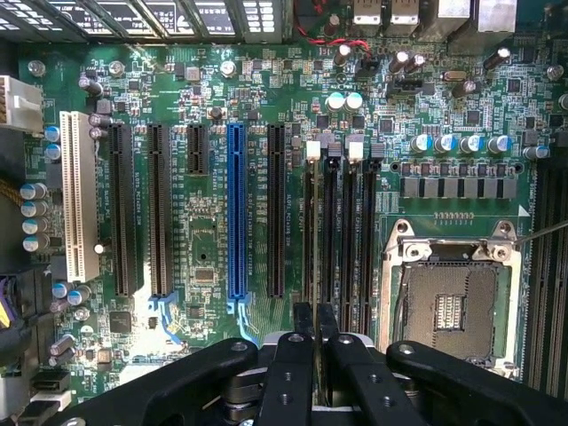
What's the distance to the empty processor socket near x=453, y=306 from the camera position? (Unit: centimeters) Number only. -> 18.9
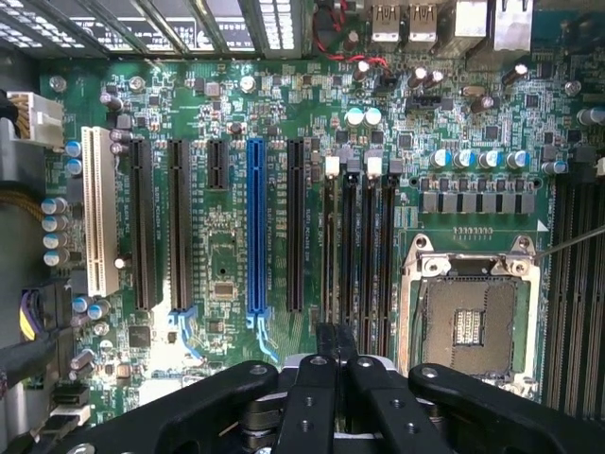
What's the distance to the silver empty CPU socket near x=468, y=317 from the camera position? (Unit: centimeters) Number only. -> 20.1
